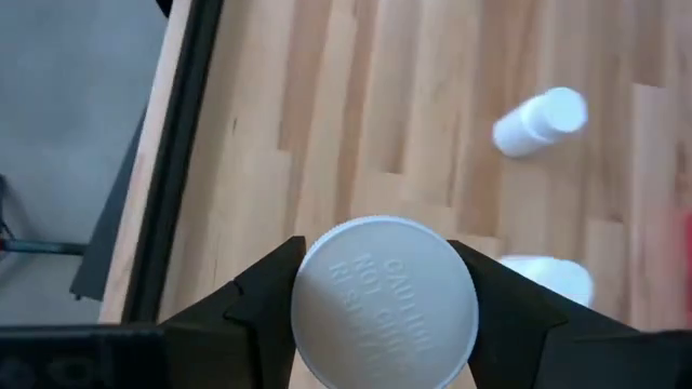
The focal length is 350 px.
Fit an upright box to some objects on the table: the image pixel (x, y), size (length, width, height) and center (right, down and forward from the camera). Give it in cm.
- white plastic object: [543, 120]; [4.0, 3.7, 7.0]; [15.6, -5.6, 29.0] cm

